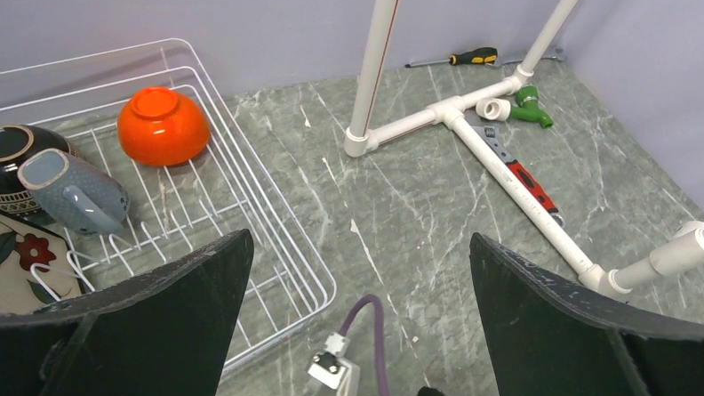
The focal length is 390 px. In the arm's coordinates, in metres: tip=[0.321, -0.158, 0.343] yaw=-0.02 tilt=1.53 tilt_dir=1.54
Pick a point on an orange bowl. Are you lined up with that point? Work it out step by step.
Orange bowl: pixel (164, 126)
Where the gripper would land, going straight down: (310, 390)
Error right in the picture ≈ -0.213 m
Error up in the picture ≈ 0.267 m
Picture right, in the arm's axes = (cos(yaw), sin(yaw)) = (cos(-0.02), sin(-0.02)) = (1.000, -0.020)
Picture up, in the arm's axes = (-sin(yaw), cos(yaw)) = (0.020, 1.000)
Move = error right · picture right + error up · picture up = -0.213 · (1.000, -0.020) + 0.267 · (0.020, 1.000) = (-0.208, 0.271) m
New position = tip + move = (0.321, -0.158) + (-0.208, 0.271) = (0.113, 0.113) m
Distance to move = √((-0.208)² + 0.271²) = 0.342 m
Lined up (within 0.02 m)? 0.342 ≥ 0.02, so no
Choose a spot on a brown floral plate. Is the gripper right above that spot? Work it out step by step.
Brown floral plate: pixel (32, 246)
Where the gripper would land, going straight down: (310, 390)
Error right in the picture ≈ -0.286 m
Error up in the picture ≈ 0.102 m
Picture right, in the arm's axes = (cos(yaw), sin(yaw)) = (cos(-0.02), sin(-0.02)) = (1.000, -0.020)
Picture up, in the arm's axes = (-sin(yaw), cos(yaw)) = (0.020, 1.000)
Move = error right · picture right + error up · picture up = -0.286 · (1.000, -0.020) + 0.102 · (0.020, 1.000) = (-0.284, 0.108) m
New position = tip + move = (0.321, -0.158) + (-0.284, 0.108) = (0.037, -0.050) m
Distance to move = √((-0.284)² + 0.108²) = 0.304 m
Lined up (within 0.02 m)? 0.304 ≥ 0.02, so no
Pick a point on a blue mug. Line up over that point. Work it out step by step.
Blue mug: pixel (82, 198)
Where the gripper would land, going straight down: (310, 390)
Error right in the picture ≈ -0.245 m
Error up in the picture ≈ 0.142 m
Picture right, in the arm's axes = (cos(yaw), sin(yaw)) = (cos(-0.02), sin(-0.02)) = (1.000, -0.020)
Picture up, in the arm's axes = (-sin(yaw), cos(yaw)) = (0.020, 1.000)
Move = error right · picture right + error up · picture up = -0.245 · (1.000, -0.020) + 0.142 · (0.020, 1.000) = (-0.242, 0.147) m
New position = tip + move = (0.321, -0.158) + (-0.242, 0.147) = (0.079, -0.011) m
Distance to move = √((-0.242)² + 0.147²) = 0.283 m
Lined up to begin with (within 0.02 m)? 0.283 ≥ 0.02, so no
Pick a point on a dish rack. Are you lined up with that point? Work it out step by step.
Dish rack: pixel (211, 197)
Where the gripper would land, going straight down: (310, 390)
Error right in the picture ≈ -0.156 m
Error up in the picture ≈ 0.223 m
Picture right, in the arm's axes = (cos(yaw), sin(yaw)) = (cos(-0.02), sin(-0.02)) = (1.000, -0.020)
Picture up, in the arm's axes = (-sin(yaw), cos(yaw)) = (0.020, 1.000)
Move = error right · picture right + error up · picture up = -0.156 · (1.000, -0.020) + 0.223 · (0.020, 1.000) = (-0.152, 0.226) m
New position = tip + move = (0.321, -0.158) + (-0.152, 0.226) = (0.169, 0.068) m
Distance to move = √((-0.152)² + 0.226²) = 0.272 m
Lined up (within 0.02 m)? 0.272 ≥ 0.02, so no
